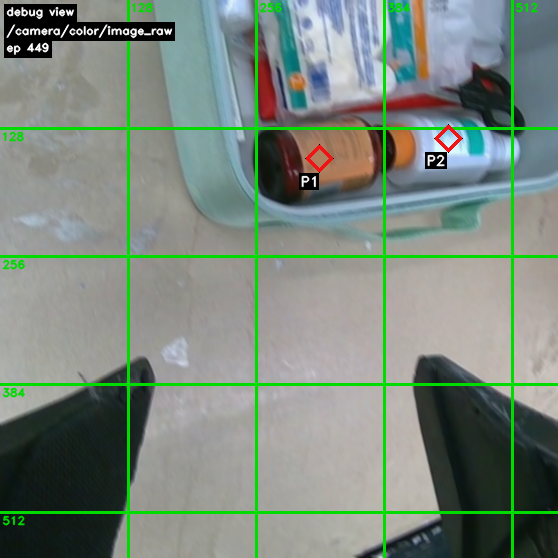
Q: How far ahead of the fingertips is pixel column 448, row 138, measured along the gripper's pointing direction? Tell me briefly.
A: 205 millimetres from the fingertips.
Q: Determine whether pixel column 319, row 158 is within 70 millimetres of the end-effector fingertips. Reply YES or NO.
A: NO
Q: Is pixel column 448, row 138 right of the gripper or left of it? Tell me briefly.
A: For pixel column 448, row 138, it's right.
